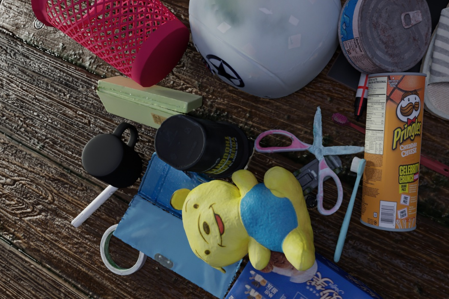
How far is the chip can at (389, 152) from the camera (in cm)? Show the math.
Opposite edges: (397, 73), (388, 230)
True span parallel to the image plane: about 22.6 cm
Span in pixels = sqrt((397 - 388)^2 + (230 - 73)^2) = 157 px
Focal length: about 390 px
Depth = focal length * true span / span in pixels = 390 * 22.6 / 157 = 56.1 cm
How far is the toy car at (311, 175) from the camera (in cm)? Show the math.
Opposite edges: (300, 183), (339, 158)
True span parallel to the image plane: about 7.5 cm
Span in pixels = sqrt((339 - 300)^2 + (183 - 158)^2) = 46 px
Depth = focal length * true span / span in pixels = 390 * 7.5 / 46 = 63.6 cm
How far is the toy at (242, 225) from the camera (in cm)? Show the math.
Opposite edges: (172, 206), (306, 206)
True span parallel to the image plane: about 19.9 cm
Span in pixels = 306 - 172 = 134 px
Depth = focal length * true span / span in pixels = 390 * 19.9 / 134 = 57.9 cm
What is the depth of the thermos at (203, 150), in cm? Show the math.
Opposite edges: (155, 136), (251, 154)
True span parallel to the image plane: about 14.7 cm
Span in pixels = sqrt((251 - 155)^2 + (154 - 136)^2) = 98 px
Depth = focal length * true span / span in pixels = 390 * 14.7 / 98 = 58.5 cm
